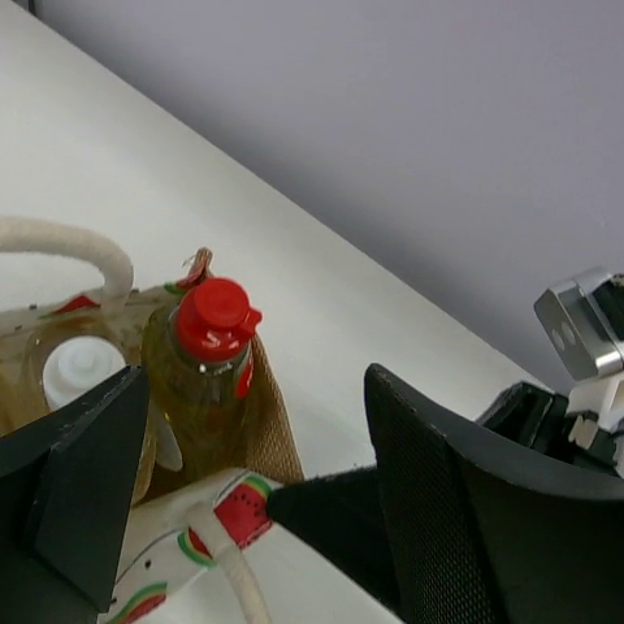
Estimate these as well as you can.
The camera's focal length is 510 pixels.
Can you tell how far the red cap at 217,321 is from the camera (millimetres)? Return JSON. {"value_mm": 183}
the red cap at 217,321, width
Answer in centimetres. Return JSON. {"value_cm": 3.1}
